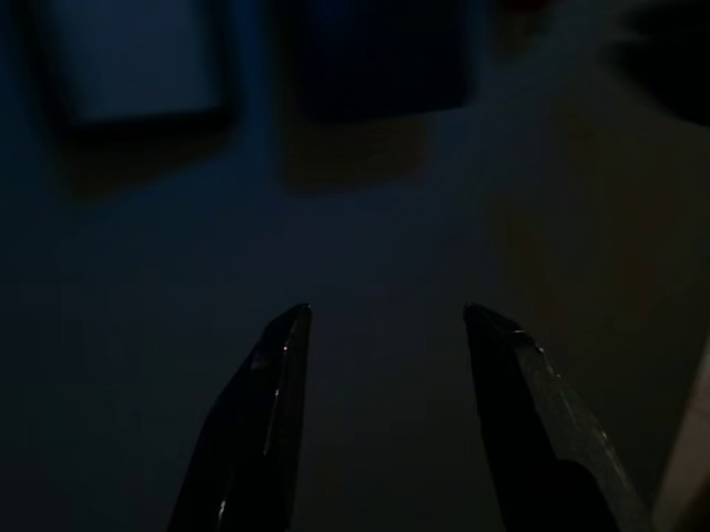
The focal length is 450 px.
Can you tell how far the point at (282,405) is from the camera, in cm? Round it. 8 cm.
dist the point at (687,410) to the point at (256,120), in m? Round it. 0.50 m.
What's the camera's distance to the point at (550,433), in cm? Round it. 7 cm.
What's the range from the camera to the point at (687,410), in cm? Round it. 44 cm.
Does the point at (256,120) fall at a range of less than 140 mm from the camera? Nope.
